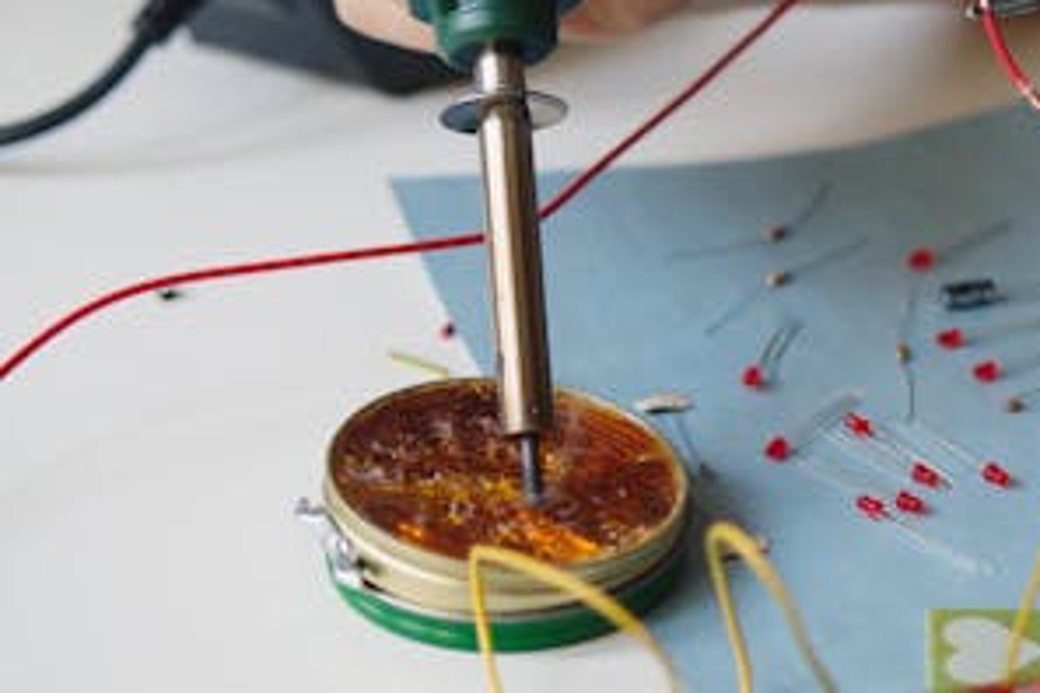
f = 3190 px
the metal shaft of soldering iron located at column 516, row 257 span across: 1.0 cm
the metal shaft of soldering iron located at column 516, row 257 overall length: 8.5 cm
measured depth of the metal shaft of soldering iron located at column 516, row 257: 59.9 cm
